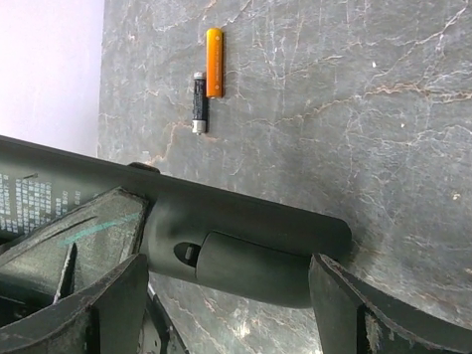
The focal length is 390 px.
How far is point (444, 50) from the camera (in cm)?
13.2
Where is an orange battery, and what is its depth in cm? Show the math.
Pixel: (213, 35)
Edge pixels: (214, 28), (214, 96)
Size in pixels = 96 − 28 = 68 px
Physical size ≈ 4.3 cm
Distance = focal length × physical size / size in pixels = 390 × 4.3 / 68 = 24.7 cm
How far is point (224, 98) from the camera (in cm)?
25.8
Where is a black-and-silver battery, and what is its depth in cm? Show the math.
Pixel: (200, 100)
Edge pixels: (199, 72), (199, 132)
Size in pixels = 132 − 72 = 60 px
Physical size ≈ 4.1 cm
Distance = focal length × physical size / size in pixels = 390 × 4.1 / 60 = 26.6 cm
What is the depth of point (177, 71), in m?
0.319
